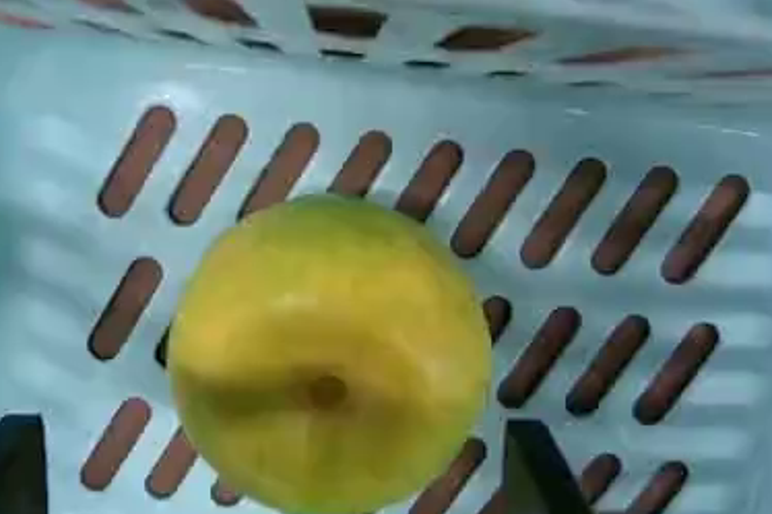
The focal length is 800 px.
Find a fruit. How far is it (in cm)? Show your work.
Location: (329, 358)
Edges: (258, 500), (400, 215)
Apparent span = sqrt((400 - 258)**2 + (500 - 215)**2) = 318 px
True span ~ 7.7 cm
Distance from the camera = focal length * true span / apparent span = 800 * 7.7 / 318 = 19.4 cm
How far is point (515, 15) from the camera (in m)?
0.086
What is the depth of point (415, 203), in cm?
24.6
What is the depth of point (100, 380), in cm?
25.6
